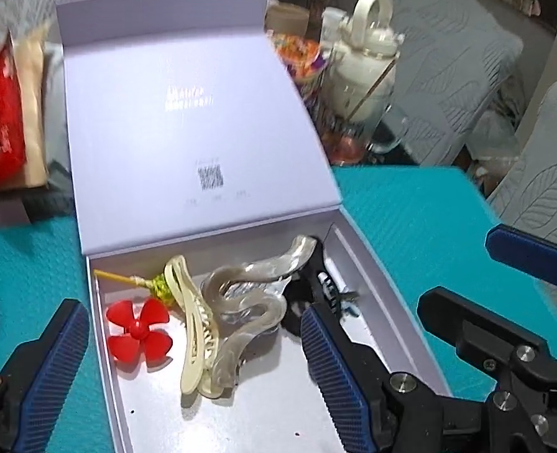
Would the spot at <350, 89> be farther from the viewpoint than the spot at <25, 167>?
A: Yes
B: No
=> A
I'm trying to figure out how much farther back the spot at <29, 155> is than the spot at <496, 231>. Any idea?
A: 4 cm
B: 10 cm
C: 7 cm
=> B
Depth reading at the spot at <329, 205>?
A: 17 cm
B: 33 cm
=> B
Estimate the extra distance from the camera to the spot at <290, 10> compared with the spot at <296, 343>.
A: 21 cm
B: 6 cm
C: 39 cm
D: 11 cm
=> C
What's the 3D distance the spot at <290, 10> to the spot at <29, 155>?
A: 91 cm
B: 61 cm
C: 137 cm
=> B
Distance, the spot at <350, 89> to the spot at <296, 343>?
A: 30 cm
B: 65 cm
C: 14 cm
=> A
